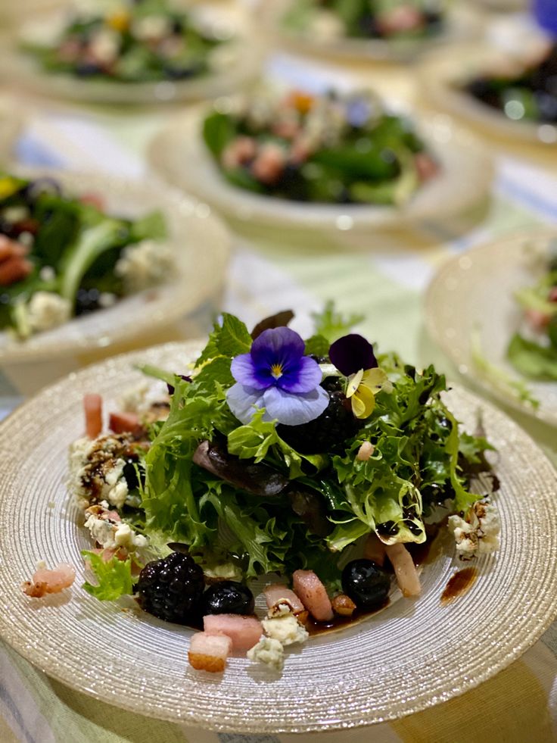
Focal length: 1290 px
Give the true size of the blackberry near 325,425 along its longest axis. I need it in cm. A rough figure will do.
3 cm.
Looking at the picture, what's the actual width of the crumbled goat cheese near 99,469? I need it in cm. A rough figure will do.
2 cm.
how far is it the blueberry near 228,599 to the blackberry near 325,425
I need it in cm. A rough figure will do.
8 cm.
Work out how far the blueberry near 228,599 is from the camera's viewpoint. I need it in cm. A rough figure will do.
48 cm.
